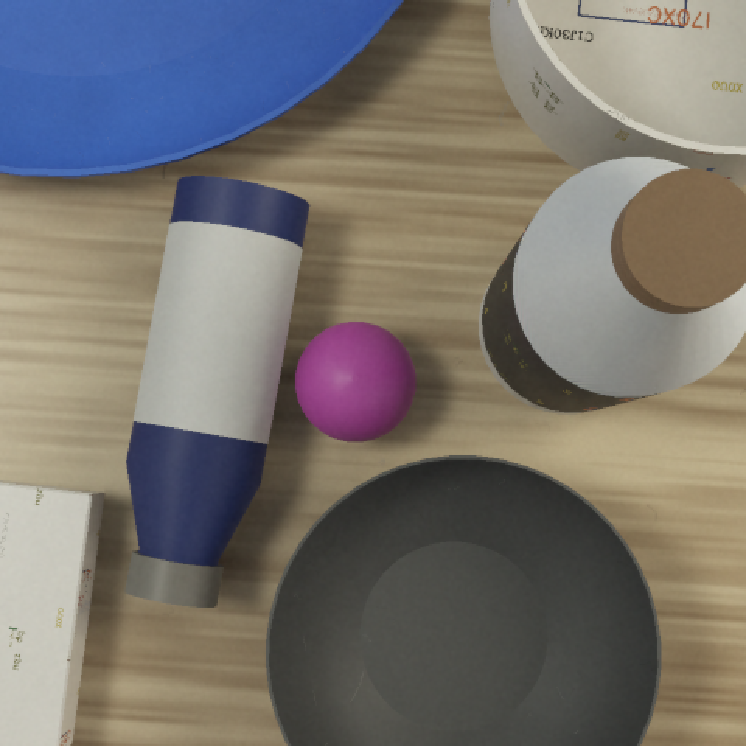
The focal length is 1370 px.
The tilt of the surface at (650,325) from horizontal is 64 degrees.
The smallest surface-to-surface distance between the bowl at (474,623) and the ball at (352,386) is 0.015 m.
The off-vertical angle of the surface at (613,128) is 1 degree.
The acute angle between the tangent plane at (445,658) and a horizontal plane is 0 degrees.
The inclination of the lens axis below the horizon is 86 degrees.
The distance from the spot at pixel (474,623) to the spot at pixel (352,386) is 0.095 m.
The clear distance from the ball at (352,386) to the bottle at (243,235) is 0.005 m.
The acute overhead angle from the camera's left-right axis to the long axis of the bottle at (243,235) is 80 degrees.
